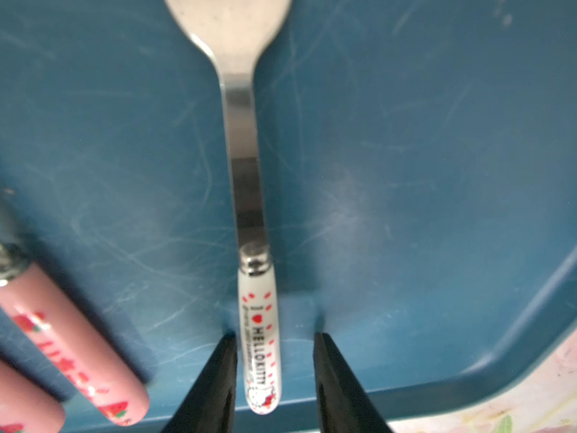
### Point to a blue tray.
x=421, y=150

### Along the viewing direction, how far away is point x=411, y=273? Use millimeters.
83

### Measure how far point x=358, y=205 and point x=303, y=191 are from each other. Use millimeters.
16

